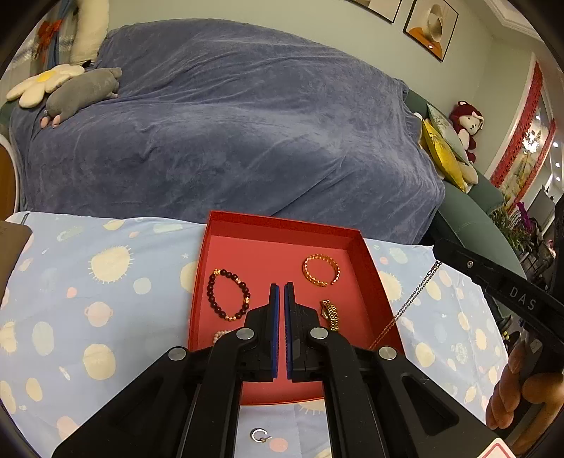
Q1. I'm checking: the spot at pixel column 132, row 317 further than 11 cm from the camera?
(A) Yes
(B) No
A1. (A)

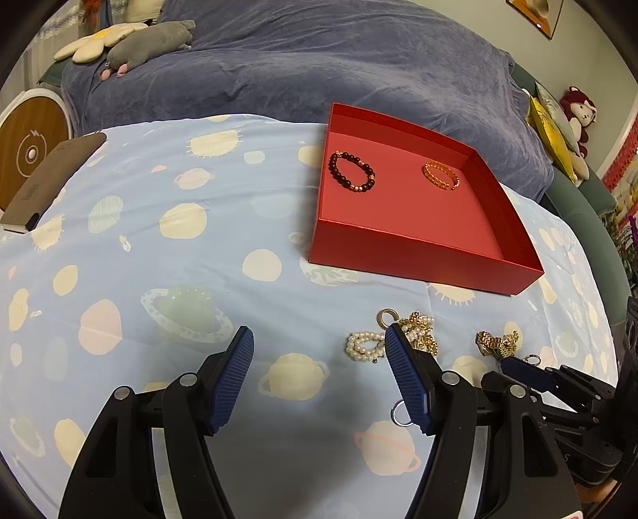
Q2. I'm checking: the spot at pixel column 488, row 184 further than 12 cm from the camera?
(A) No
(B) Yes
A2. (B)

